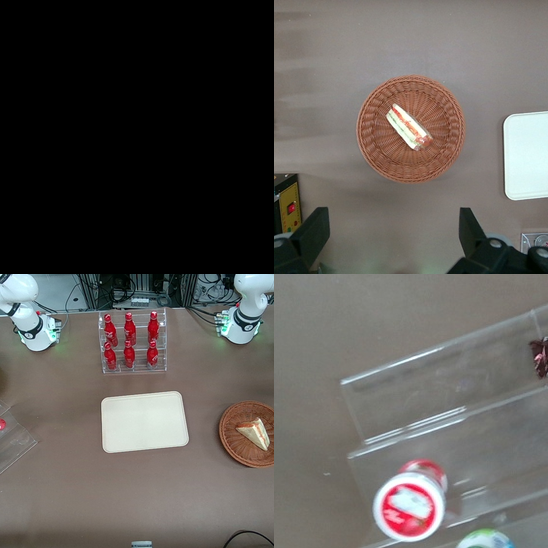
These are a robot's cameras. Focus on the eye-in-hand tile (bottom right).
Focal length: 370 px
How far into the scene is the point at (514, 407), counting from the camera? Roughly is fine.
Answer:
44cm
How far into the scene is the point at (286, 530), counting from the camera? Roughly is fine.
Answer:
50cm
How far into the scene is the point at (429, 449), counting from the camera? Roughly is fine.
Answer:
46cm
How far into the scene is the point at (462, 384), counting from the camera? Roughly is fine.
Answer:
45cm
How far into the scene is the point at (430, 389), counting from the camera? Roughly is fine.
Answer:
46cm
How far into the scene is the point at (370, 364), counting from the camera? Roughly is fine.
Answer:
47cm
